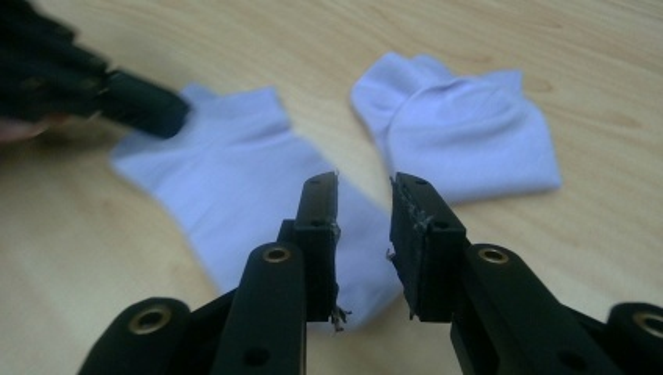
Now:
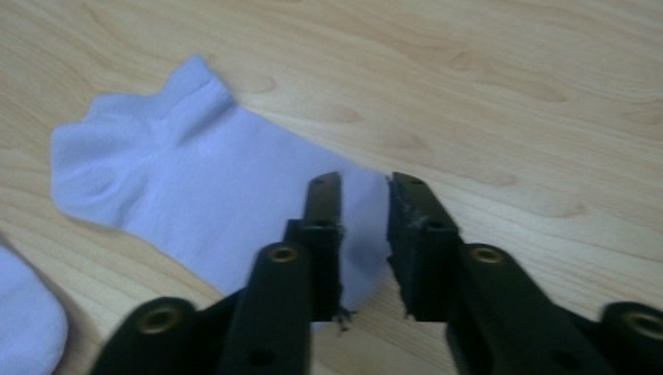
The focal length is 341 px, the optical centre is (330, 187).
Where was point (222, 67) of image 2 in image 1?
[500, 68]
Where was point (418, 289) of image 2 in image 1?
on the gripper
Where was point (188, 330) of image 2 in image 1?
on the gripper
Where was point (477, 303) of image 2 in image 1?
on the gripper
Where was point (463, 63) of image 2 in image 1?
out of view
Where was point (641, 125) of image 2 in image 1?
out of view
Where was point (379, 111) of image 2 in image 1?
[655, 122]
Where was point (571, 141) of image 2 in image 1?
out of view
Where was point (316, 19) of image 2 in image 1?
[578, 44]
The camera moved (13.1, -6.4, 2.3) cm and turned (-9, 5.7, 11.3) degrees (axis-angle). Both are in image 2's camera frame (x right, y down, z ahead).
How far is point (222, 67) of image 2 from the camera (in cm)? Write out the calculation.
Match in image 1: (500, 68)
Lens distortion: small
With the camera's turn undone = (500, 68) rotated by (9, -5.7, -11.3) degrees = (438, -19)
Parallax in x = 438 - 222 = 216 px
Pixels from centre = 438 - 330 = 108 px
Depth = (focal length * move right - pixels from centre * move ahead) / parallax = (341 * 13.1 - 108 * 2.3) / 216 = (4467.1 - 248.4) / 216 = 4218.7 / 216 = 19.5 cm
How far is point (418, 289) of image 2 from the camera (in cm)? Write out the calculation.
Match in image 1: it moves with the camera, so can't triangulate
Depth ≈ 7.9 cm
